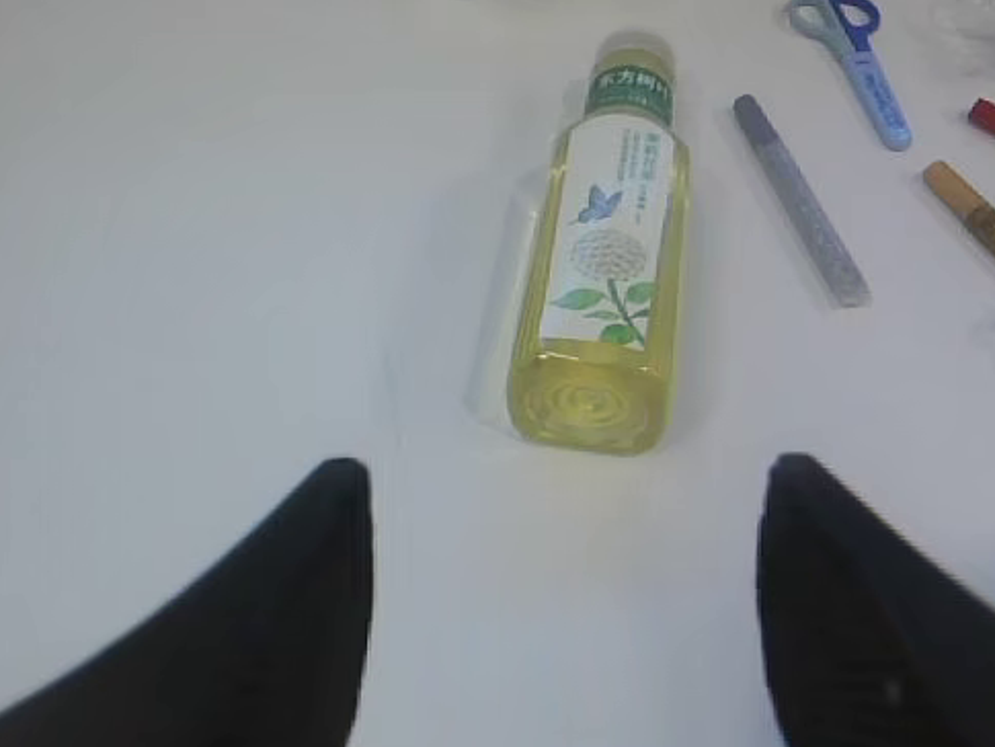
- Do you know how wide the bottle is? A rough figure will do.
- 57 mm
- Estimate the camera's range to the bottle. A rough figure will do.
- 356 mm
